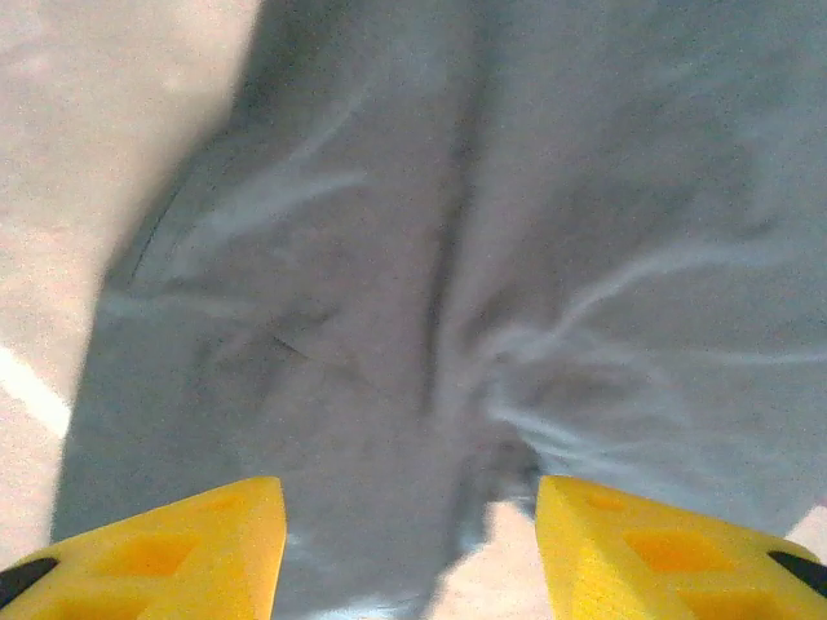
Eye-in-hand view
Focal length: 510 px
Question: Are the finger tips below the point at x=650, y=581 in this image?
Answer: no

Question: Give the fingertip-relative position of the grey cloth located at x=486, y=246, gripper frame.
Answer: right: 32 millimeters / up: 7 millimeters / forward: 127 millimeters

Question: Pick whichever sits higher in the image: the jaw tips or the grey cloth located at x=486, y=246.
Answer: the grey cloth located at x=486, y=246

